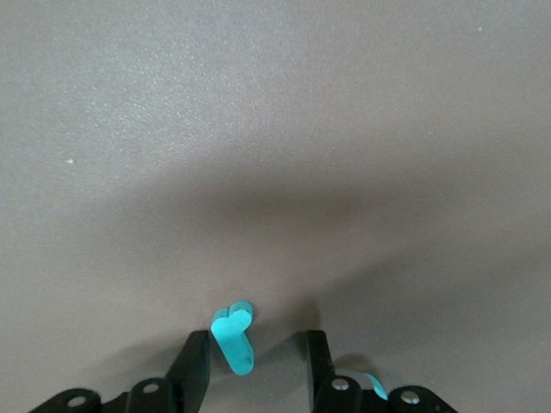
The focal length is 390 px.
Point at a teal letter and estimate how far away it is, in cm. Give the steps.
Position in the image: (232, 337)
Endpoints: (231, 305), (233, 372)
Size in the image = √((233 - 231)² + (372 - 305)²) = 67 px
True size ≈ 2.7 cm
Depth = focal length · true size / size in the image = 390 · 2.7 / 67 = 15.7 cm
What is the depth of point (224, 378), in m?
0.158
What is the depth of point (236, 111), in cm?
14.3
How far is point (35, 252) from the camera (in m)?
0.145
